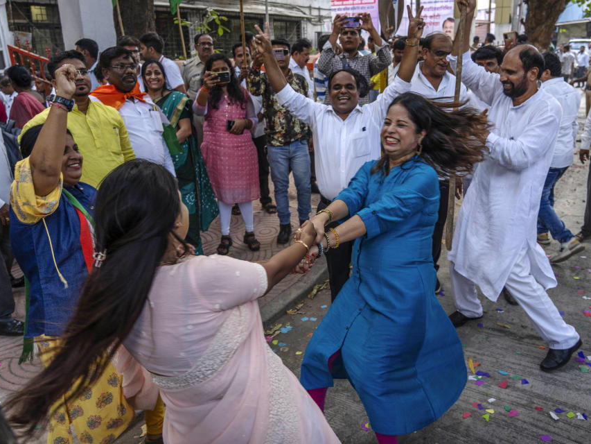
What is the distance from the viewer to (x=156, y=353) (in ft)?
5.03

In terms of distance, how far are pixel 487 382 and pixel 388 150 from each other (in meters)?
1.82

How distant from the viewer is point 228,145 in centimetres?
522

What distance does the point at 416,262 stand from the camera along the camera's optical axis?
239cm

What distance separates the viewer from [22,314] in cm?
432

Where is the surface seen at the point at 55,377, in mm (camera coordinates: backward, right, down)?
(-1444, -739, 477)

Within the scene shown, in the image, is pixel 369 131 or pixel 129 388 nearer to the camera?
pixel 129 388

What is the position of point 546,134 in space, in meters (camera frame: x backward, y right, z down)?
(-3.19, 1.68, -0.59)

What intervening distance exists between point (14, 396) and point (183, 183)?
3.59 m

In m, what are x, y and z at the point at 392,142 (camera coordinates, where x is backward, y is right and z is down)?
(-2.50, 0.51, -0.42)

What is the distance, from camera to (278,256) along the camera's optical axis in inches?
73.2

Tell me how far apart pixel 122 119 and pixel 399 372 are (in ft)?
8.69

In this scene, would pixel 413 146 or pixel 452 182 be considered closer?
pixel 413 146

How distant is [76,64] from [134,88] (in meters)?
0.57

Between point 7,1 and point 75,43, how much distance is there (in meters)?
10.0

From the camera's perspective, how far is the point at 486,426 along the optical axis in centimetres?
283

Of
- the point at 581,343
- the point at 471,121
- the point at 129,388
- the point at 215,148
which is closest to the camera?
the point at 129,388

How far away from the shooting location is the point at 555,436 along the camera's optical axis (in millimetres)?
2738

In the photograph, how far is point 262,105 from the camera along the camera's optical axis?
18.2 feet

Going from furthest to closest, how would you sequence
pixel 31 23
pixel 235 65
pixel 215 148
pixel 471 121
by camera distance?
1. pixel 31 23
2. pixel 235 65
3. pixel 215 148
4. pixel 471 121

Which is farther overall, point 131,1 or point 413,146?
point 131,1

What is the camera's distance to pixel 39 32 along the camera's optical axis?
14.1m

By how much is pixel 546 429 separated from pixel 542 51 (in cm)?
793
